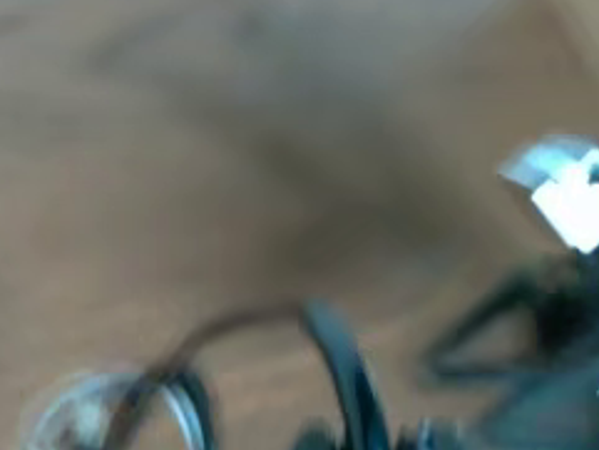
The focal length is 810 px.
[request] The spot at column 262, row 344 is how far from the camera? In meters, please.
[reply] 0.508
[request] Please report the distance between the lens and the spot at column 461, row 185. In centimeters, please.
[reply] 70.6
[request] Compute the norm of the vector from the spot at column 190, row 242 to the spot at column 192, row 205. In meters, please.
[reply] 0.028
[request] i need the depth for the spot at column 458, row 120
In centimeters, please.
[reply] 75.0
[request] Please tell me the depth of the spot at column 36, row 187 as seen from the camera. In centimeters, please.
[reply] 47.0
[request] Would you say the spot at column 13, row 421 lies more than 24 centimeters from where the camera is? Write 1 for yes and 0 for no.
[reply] 1
